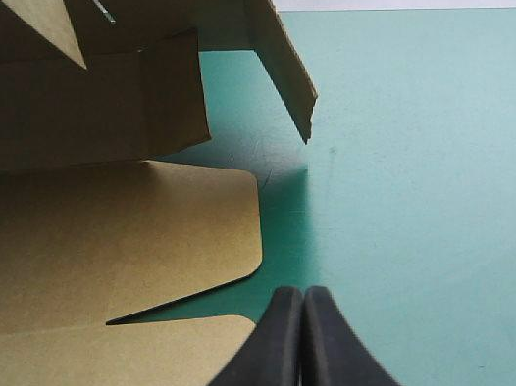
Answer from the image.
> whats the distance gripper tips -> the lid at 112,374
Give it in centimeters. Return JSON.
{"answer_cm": 20.2}
